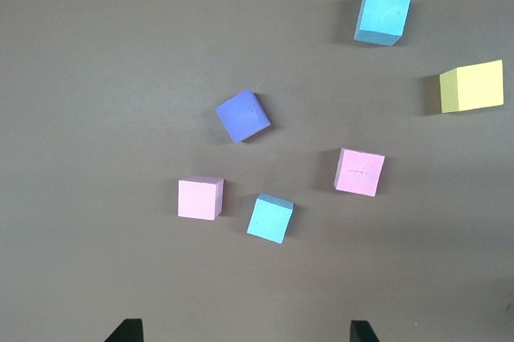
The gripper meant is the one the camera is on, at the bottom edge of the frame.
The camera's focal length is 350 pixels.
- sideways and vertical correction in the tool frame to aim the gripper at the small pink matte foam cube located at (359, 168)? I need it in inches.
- right: 5.8 in; up: 3.5 in
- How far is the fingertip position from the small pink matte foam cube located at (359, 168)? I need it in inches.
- 16.4 in
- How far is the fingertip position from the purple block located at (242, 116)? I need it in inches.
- 16.6 in
